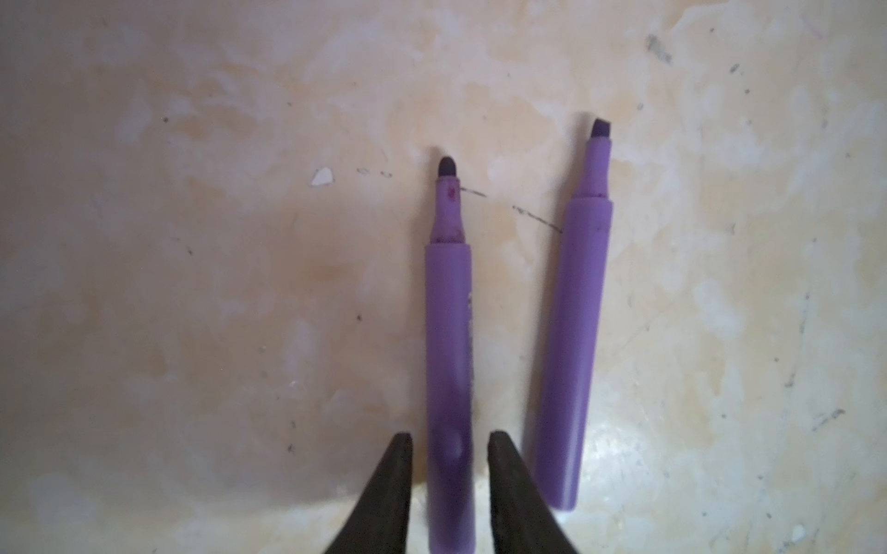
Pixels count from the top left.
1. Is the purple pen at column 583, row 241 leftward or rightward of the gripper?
right
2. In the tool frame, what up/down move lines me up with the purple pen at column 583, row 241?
up 5.2 centimeters
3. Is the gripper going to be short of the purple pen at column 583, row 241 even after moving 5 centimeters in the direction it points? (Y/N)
N
